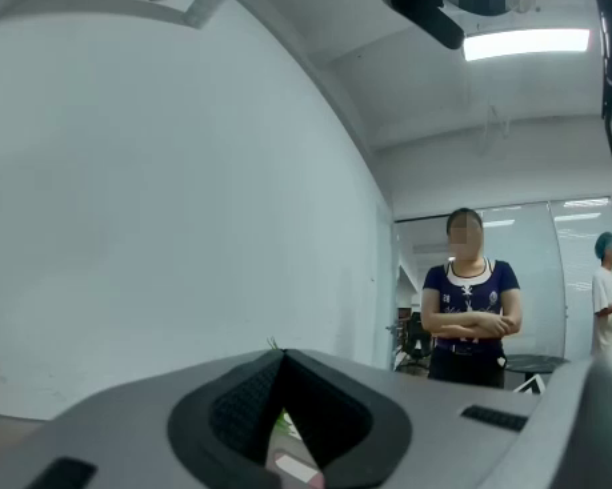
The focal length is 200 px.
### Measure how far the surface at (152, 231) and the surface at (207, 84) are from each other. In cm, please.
Straight line: 49.1 cm.

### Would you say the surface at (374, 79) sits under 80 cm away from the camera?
no

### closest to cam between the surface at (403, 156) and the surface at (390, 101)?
The surface at (390, 101), by the look of it.

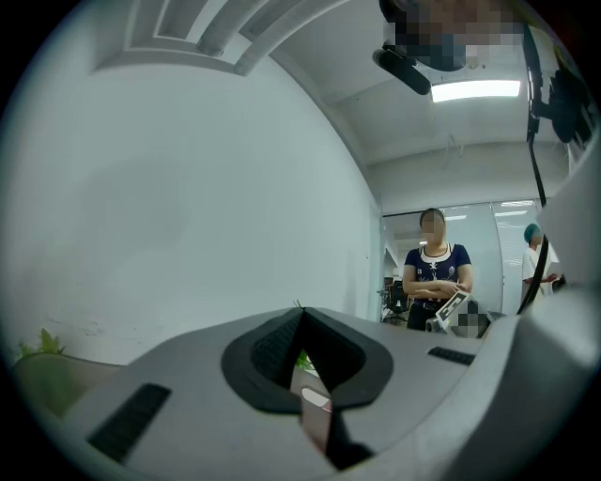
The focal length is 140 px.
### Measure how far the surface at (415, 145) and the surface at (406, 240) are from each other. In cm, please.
Straight line: 252.2 cm.

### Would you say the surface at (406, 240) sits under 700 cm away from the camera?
yes

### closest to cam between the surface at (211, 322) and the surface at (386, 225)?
The surface at (211, 322), by the look of it.

